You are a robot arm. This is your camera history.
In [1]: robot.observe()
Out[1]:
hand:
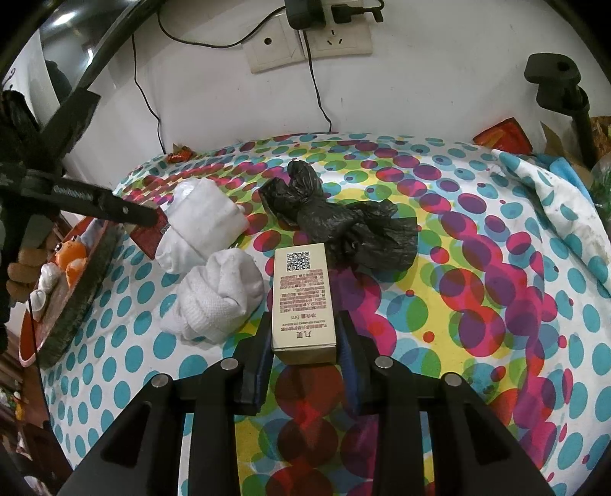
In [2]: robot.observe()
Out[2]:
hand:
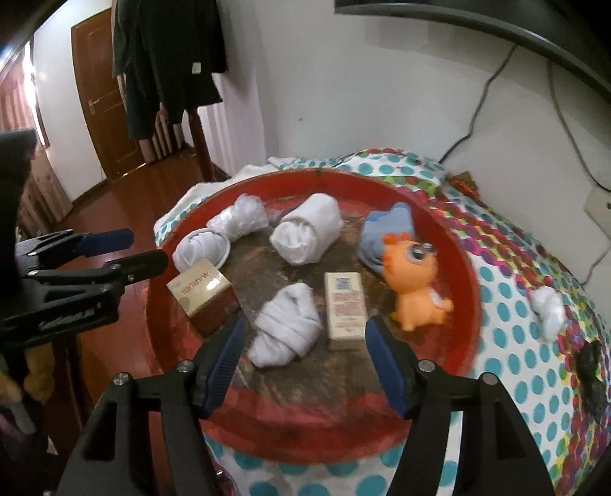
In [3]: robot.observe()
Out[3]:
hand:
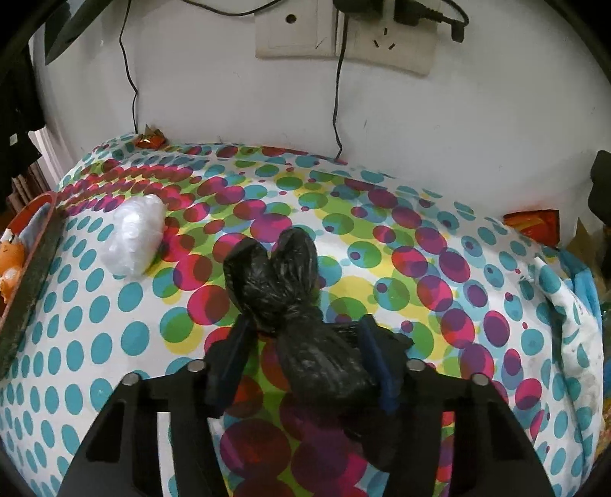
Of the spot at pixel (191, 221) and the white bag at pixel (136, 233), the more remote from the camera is the spot at pixel (191, 221).
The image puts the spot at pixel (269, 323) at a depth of 11.4 cm.
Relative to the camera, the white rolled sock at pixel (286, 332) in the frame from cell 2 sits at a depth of 16.2 cm.
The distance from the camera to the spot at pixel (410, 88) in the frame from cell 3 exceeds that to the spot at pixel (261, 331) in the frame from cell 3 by 3.2 cm.
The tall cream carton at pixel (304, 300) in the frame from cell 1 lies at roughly 10.8 cm from the camera.
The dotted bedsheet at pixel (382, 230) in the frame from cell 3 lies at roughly 17.6 cm from the camera.
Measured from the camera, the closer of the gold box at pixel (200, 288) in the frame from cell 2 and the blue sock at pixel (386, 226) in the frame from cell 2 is the gold box.
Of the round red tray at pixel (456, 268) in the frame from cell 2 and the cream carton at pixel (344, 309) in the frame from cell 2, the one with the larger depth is the round red tray.
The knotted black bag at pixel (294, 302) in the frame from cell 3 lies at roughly 10.9 cm from the camera.
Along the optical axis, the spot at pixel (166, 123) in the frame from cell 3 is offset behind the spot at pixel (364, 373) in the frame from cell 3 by 19.8 cm.
